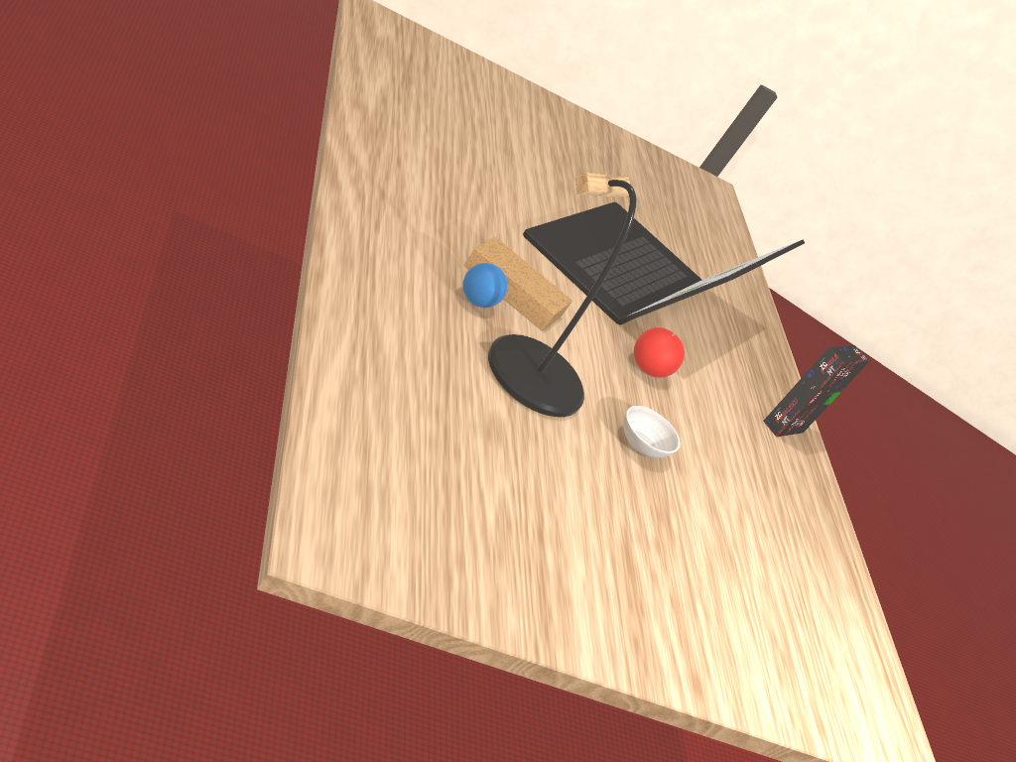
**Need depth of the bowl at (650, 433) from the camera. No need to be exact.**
Roughly 1.9 m from the viewpoint.

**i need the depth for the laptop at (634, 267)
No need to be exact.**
Looks like 2.3 m.

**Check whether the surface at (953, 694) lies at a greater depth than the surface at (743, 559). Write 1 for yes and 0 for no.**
1

